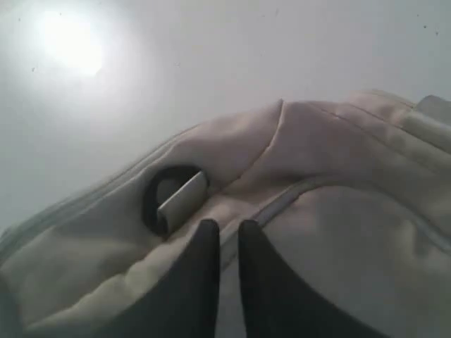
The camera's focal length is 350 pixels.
From the end effector fingertips to the bag located at x=343, y=183 it is 12.0 cm.
